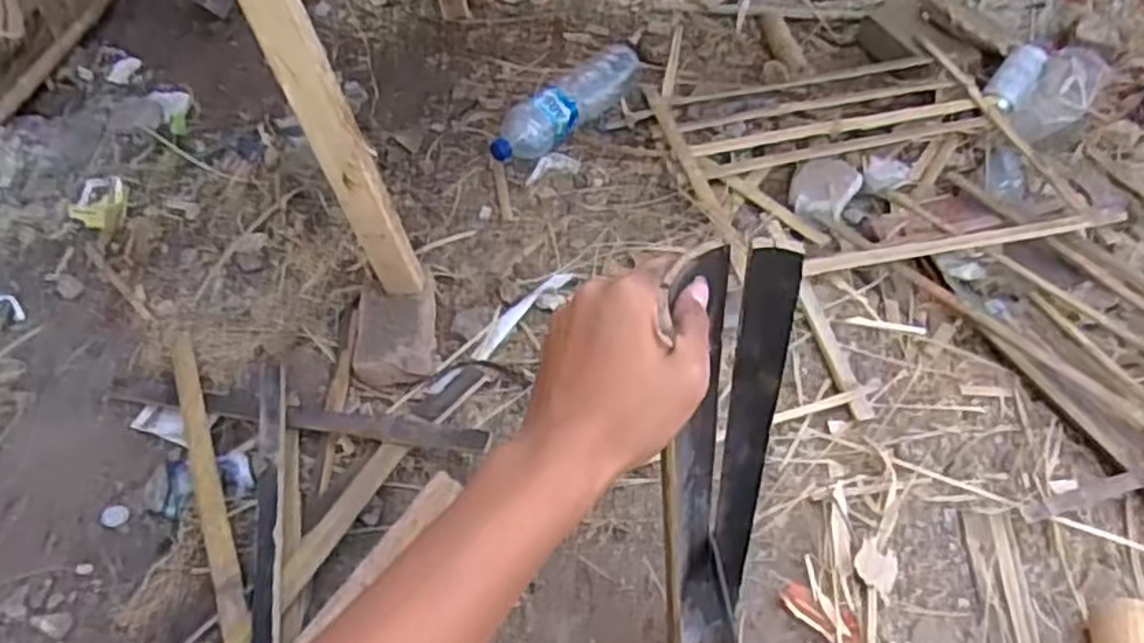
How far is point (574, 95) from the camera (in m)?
1.28
